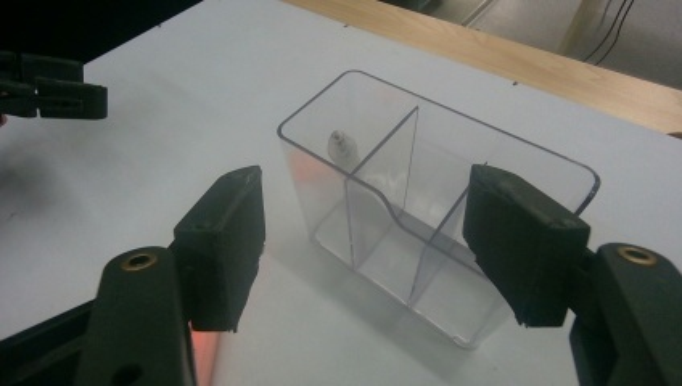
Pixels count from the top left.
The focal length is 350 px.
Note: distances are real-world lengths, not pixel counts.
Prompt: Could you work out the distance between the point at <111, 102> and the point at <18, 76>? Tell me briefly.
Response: Roughly 3.2 inches.

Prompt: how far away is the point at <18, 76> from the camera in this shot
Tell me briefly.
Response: 10.7 inches from the camera.

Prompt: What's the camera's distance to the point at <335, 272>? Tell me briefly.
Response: Somewhere near 9.0 inches.

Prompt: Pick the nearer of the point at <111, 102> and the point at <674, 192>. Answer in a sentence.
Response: The point at <674, 192> sits closer.

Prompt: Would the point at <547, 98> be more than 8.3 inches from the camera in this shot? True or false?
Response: True.

